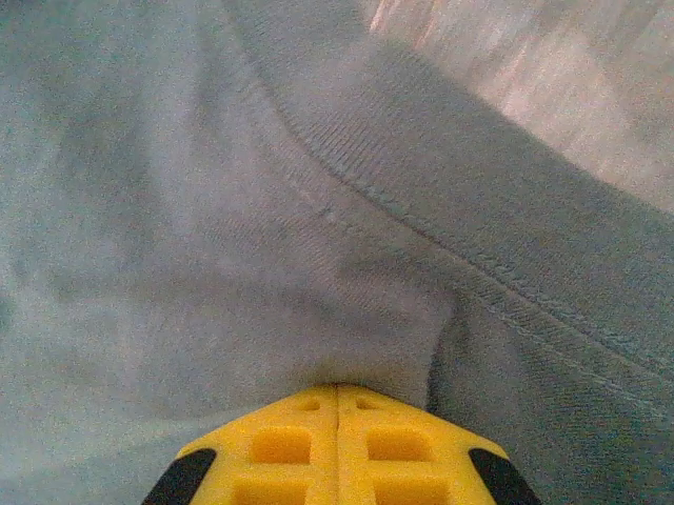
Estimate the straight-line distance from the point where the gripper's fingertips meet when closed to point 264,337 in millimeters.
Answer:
23

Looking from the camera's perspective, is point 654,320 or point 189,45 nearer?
point 654,320

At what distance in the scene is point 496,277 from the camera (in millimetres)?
81

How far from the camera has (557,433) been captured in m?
0.081

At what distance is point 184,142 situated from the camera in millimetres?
100

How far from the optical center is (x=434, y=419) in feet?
0.239

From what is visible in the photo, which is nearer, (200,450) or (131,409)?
(200,450)

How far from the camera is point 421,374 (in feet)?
0.280

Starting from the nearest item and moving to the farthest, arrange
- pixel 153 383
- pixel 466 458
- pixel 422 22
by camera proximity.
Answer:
pixel 466 458 < pixel 422 22 < pixel 153 383

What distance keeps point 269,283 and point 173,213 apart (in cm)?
3.2

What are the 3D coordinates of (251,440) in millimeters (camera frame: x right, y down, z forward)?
(-15, 32, 68)

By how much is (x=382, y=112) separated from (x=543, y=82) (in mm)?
31

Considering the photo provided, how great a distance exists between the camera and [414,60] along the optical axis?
85 mm

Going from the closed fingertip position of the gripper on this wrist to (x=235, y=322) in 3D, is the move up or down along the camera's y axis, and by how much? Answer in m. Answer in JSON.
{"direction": "up", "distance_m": 0.018}

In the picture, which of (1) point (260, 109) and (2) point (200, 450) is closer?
(2) point (200, 450)

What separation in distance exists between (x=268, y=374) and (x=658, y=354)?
7.9 centimetres

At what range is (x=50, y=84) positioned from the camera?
4.34 inches

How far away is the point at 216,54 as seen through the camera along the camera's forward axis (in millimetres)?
96

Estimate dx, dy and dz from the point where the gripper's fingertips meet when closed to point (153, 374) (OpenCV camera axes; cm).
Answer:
(-4.8, -0.3, 1.1)

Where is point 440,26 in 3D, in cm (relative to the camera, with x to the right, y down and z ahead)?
(2.0, -4.5, 8.3)

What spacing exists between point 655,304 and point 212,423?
0.328 ft

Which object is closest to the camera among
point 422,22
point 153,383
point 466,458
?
point 466,458

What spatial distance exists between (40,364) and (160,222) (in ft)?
0.189

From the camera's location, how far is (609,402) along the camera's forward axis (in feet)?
0.252

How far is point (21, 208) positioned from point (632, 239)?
0.497 feet

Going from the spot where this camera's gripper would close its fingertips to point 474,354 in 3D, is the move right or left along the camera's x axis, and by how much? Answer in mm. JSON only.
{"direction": "right", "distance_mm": 27}

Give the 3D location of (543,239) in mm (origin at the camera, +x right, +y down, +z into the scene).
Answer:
(40, -2, 80)
